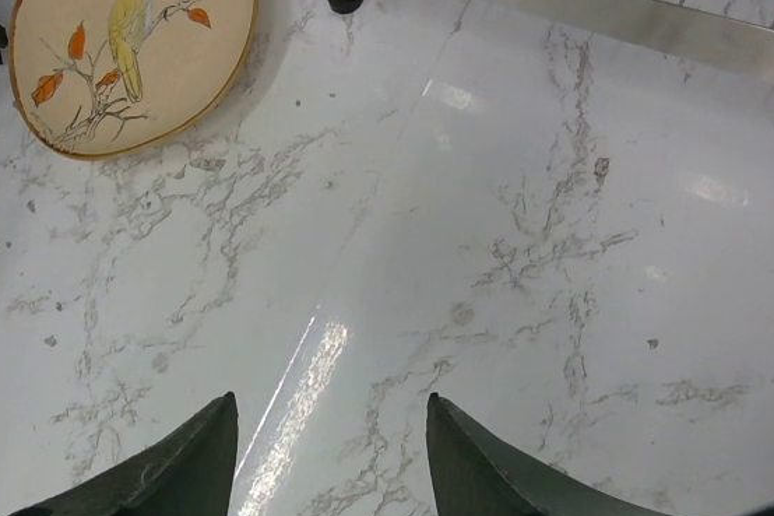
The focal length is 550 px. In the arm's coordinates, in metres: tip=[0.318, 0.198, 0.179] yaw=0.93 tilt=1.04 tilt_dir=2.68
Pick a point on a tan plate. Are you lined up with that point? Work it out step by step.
Tan plate: pixel (112, 73)
Where the gripper would land if lowered vertically: (420, 412)
Gap right in the picture: about -0.205 m
Gap up in the picture: about 0.238 m
Picture right, in the arm's axes = (cos(yaw), sin(yaw)) = (cos(0.93), sin(0.93)) = (0.598, 0.802)
Picture up, in the arm's axes = (-sin(yaw), cos(yaw)) = (-0.802, 0.598)
Move = gap right * picture right + gap up * picture up = -0.205 * (0.598, 0.802) + 0.238 * (-0.802, 0.598) = (-0.313, -0.022) m
New position = tip + move = (0.318, 0.198) + (-0.313, -0.022) = (0.005, 0.176) m
Length of the move = sqrt((-0.313)^2 + (-0.022)^2) = 0.314 m
Lined up (within 0.02 m)? 0.314 >= 0.02, so no
